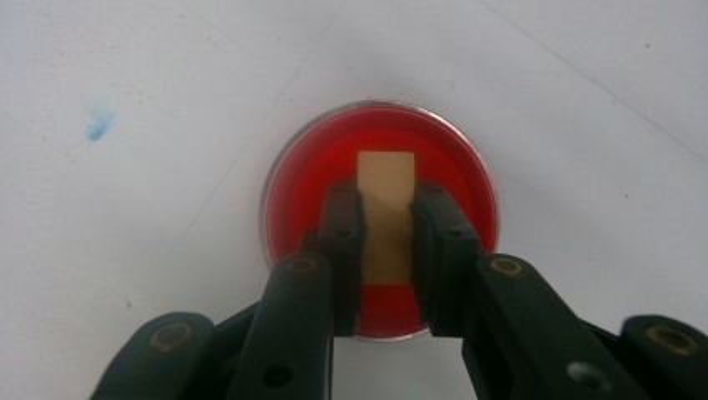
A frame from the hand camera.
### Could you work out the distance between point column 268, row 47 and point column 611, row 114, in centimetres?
Roughly 13.4cm.

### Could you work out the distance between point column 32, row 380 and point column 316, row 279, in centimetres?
Roughly 12.8cm.

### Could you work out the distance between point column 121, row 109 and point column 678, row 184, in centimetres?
Roughly 21.3cm.

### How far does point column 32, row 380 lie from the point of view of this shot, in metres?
The depth is 0.126m.

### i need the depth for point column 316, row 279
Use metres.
Around 0.070m.

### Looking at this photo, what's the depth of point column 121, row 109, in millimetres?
Around 128mm.

